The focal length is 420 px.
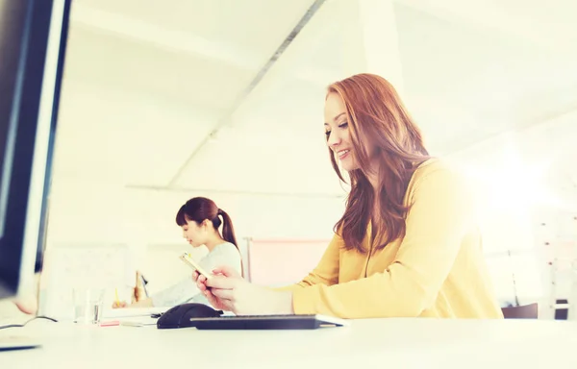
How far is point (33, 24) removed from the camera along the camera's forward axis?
324 millimetres

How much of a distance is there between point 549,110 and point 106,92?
4.39 meters

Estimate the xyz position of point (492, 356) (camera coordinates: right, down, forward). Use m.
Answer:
(0.14, 0.12, 0.28)

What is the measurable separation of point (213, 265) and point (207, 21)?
1715 millimetres

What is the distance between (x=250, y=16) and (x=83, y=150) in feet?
9.86

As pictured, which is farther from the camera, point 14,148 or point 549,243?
point 549,243

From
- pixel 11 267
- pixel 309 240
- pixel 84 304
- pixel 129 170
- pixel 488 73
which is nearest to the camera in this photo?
pixel 11 267

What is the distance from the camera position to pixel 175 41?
120 inches

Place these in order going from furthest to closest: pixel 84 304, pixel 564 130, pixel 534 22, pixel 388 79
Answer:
pixel 564 130 > pixel 534 22 > pixel 388 79 > pixel 84 304

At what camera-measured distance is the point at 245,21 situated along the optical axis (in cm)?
288

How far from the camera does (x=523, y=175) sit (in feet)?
17.0

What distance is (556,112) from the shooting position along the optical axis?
4426 mm

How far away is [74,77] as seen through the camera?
3.41 meters

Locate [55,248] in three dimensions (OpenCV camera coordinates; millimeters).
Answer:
(-3162, 867, 5648)

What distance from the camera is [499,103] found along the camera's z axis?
418 cm

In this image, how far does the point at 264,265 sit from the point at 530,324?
6.46 meters

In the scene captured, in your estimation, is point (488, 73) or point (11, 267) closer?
point (11, 267)

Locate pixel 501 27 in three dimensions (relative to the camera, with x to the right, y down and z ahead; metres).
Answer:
(1.52, -1.12, 2.97)

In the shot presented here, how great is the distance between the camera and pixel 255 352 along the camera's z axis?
336 millimetres

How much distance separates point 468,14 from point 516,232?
3583 mm

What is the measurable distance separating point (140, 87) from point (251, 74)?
99 centimetres

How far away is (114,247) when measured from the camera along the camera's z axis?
5.98 metres

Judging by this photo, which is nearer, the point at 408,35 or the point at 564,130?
the point at 408,35
